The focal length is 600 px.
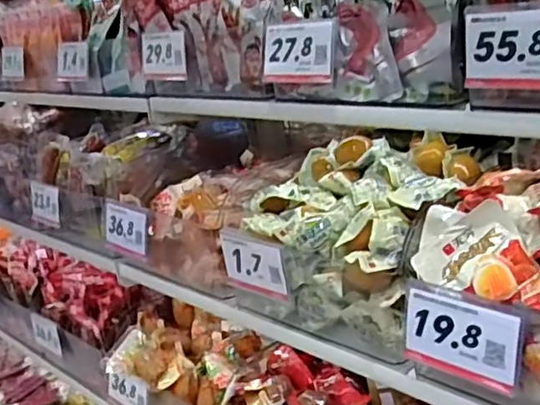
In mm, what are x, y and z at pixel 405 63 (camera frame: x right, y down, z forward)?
(127, -130, 560)

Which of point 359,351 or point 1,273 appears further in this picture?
point 1,273

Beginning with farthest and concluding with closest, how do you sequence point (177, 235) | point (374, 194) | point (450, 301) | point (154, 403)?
point (154, 403) > point (177, 235) > point (374, 194) > point (450, 301)

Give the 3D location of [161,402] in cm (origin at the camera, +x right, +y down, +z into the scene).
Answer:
(-14.6, 27.0, 82.4)

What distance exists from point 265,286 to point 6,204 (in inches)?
26.11

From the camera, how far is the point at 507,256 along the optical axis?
474 millimetres

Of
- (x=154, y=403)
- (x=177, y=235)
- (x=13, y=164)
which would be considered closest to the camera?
(x=177, y=235)

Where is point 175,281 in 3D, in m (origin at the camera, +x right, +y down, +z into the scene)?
(-0.122, 0.102, 0.792)

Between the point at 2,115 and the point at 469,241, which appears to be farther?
the point at 2,115

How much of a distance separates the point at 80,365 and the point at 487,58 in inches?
31.18

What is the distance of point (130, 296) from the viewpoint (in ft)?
3.136

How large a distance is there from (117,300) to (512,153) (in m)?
0.634

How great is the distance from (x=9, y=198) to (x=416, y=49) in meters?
0.811

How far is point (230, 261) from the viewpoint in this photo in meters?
0.674

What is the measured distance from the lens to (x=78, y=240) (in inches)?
36.81

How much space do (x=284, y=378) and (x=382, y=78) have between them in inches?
14.25

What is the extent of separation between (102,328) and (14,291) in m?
0.282

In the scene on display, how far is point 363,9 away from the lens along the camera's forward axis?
1.874 feet

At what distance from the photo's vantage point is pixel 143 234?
2.569ft

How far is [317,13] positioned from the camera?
619mm

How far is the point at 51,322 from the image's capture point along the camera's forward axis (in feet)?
3.319

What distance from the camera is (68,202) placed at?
0.942 meters

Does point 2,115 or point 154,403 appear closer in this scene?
point 154,403
